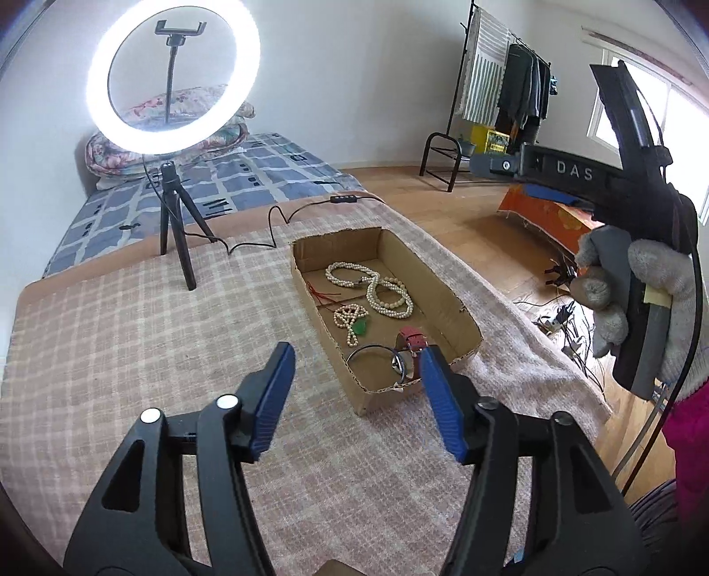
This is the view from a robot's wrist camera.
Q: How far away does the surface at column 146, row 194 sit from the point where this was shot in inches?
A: 26.2 inches.
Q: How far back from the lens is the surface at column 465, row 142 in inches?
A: 70.0 inches.
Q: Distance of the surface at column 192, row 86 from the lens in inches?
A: 39.4 inches.
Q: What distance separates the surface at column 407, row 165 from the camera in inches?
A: 84.5 inches.
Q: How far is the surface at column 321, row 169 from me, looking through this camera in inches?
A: 36.4 inches.
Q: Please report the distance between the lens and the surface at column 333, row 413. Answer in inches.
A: 10.7 inches.
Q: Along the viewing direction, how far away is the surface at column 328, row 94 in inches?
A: 57.3 inches.
